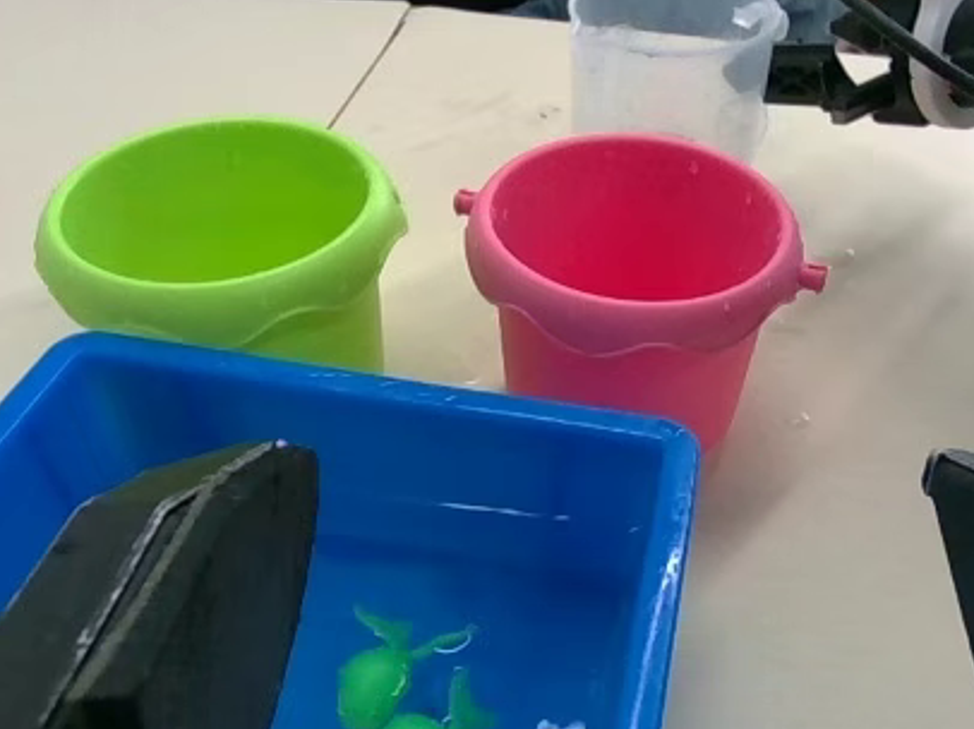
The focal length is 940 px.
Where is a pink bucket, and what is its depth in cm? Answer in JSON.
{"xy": [634, 257], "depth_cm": 37.3}
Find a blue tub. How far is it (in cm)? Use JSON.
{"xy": [526, 521], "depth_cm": 27.8}
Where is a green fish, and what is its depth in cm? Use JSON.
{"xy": [373, 682], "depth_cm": 26.2}
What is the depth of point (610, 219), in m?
0.365
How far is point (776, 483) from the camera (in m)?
0.368
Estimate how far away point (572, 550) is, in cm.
27.9
